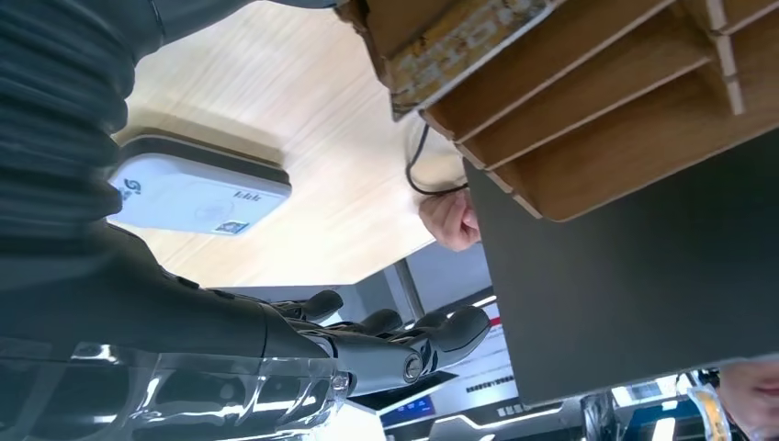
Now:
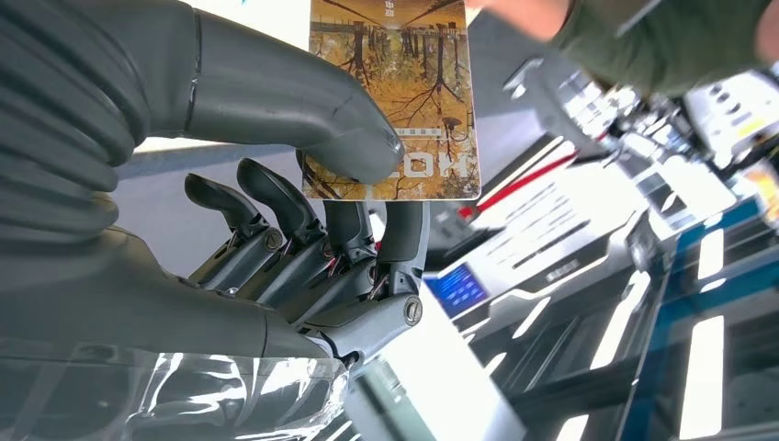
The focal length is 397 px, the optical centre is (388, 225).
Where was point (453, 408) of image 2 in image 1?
out of view
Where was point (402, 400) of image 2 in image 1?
out of view
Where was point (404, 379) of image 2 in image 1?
out of view
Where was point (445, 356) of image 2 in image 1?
out of view
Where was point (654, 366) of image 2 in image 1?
out of view
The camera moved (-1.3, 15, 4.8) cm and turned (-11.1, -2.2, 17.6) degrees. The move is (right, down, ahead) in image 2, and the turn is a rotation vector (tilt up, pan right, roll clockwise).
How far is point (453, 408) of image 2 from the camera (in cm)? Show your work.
Match in image 1: out of view, so can't triangulate
Estimated depth ≈ 342.7 cm
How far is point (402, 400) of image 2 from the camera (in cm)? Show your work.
Match in image 1: out of view, so can't triangulate
Estimated depth ≈ 333.5 cm
